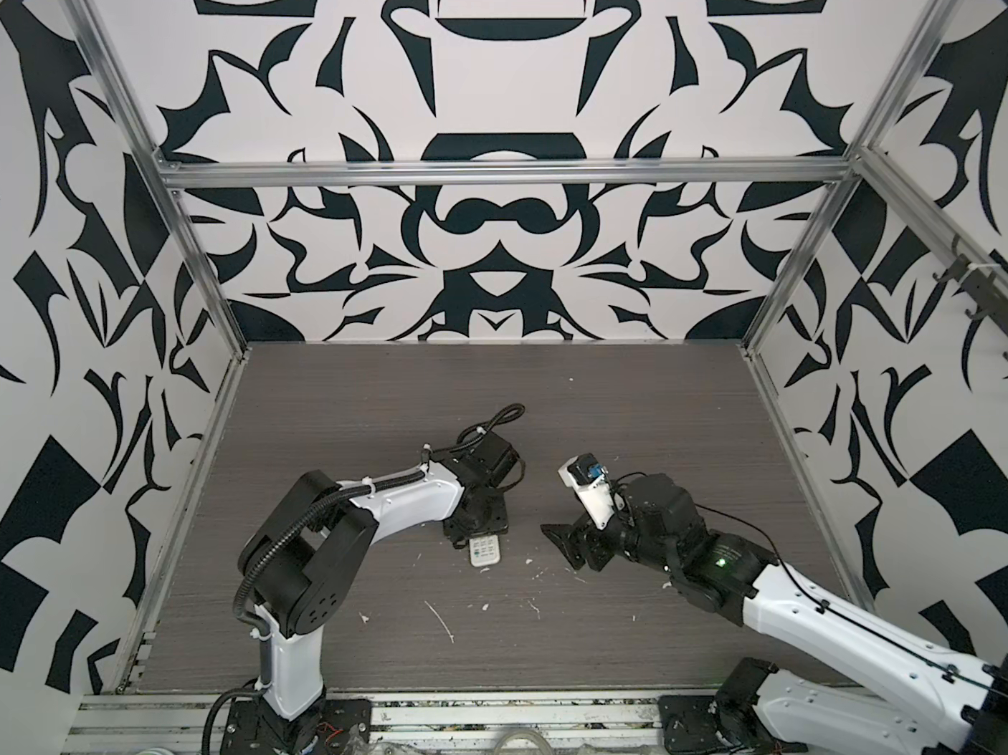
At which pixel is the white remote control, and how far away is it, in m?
(485, 553), 0.897 m
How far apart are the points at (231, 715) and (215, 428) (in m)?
0.58
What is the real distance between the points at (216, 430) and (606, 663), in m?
0.87
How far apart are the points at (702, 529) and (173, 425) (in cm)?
92.7
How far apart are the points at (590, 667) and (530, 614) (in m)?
0.11
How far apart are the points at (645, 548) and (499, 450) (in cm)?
23.2
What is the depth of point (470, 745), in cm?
74.4
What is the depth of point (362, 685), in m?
0.79
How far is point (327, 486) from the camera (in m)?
0.53
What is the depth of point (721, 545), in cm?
59.3
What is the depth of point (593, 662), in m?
0.81
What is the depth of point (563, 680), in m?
0.80
